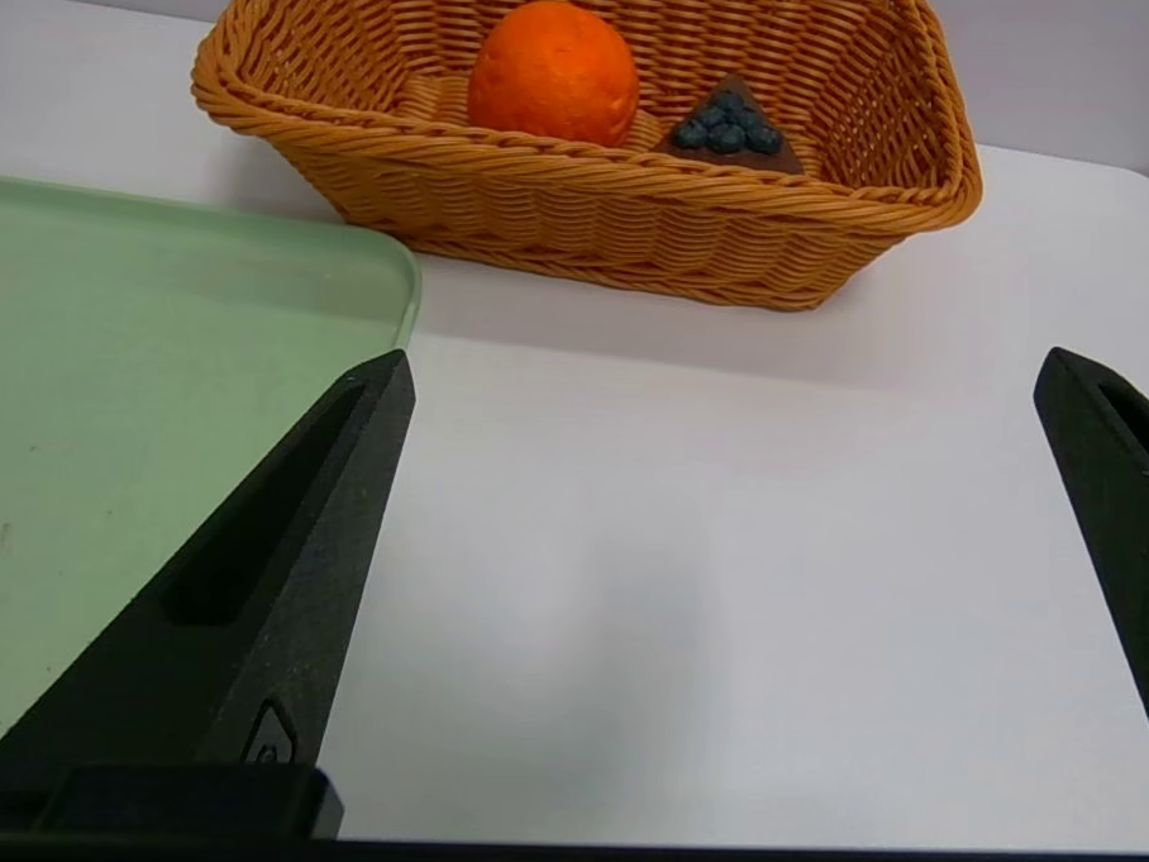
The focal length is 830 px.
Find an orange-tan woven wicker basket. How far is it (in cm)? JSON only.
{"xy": [337, 49], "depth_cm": 38.0}
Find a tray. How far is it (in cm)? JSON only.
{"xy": [95, 338], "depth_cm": 32.0}
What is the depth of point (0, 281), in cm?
33.0
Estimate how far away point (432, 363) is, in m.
0.34
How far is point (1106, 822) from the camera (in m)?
0.26
